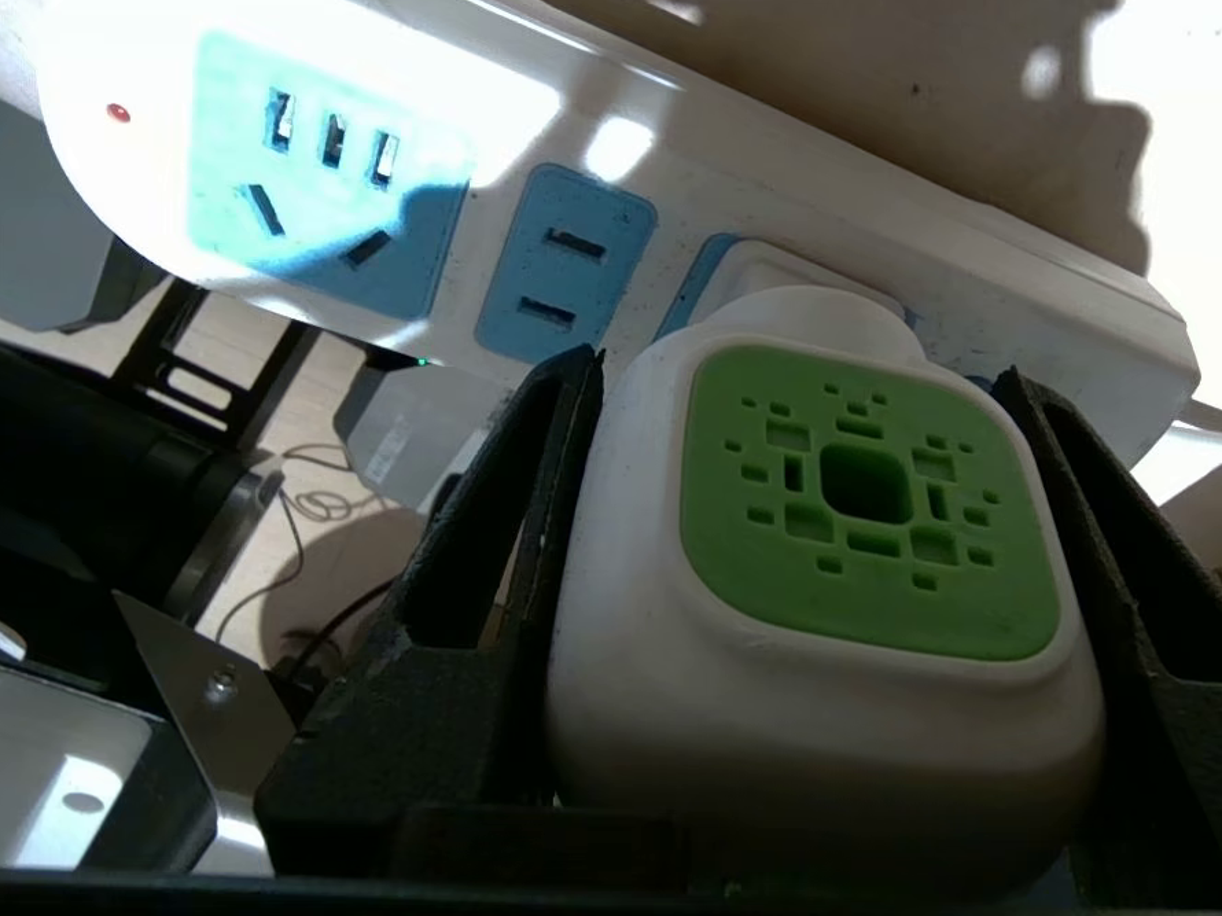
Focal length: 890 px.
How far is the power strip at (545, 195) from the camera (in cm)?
12.4
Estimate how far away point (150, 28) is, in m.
0.113
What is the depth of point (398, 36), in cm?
11.6
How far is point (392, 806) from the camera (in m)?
0.061
